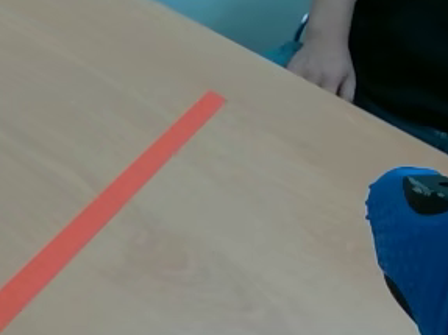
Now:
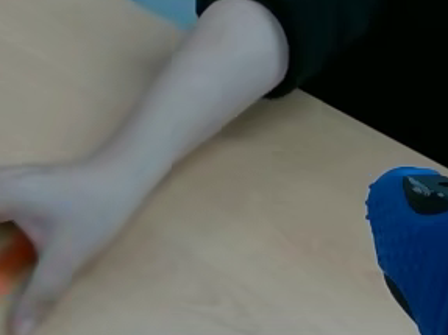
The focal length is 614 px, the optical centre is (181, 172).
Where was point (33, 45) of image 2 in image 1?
[65, 49]
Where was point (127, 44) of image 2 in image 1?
[157, 47]
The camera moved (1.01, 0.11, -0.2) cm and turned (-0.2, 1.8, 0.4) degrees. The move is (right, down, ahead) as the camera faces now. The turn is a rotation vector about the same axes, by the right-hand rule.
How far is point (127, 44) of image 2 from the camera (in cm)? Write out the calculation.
Match in image 1: (157, 47)
Lens distortion: small
With the camera's turn undone = (157, 47) rotated by (0.2, -1.8, -0.4) degrees = (137, 45)
Shift in x = 137 - 127 = 10 px
Pixels from centre = 137 - 181 = -44 px
Depth = (focal length * move right - pixels from centre * move ahead) / shift = (614 * 1.01 - (-44) * (-0.2)) / 10 = (620.14 - 8.8) / 10 = 611.34 / 10 = 61.1 cm
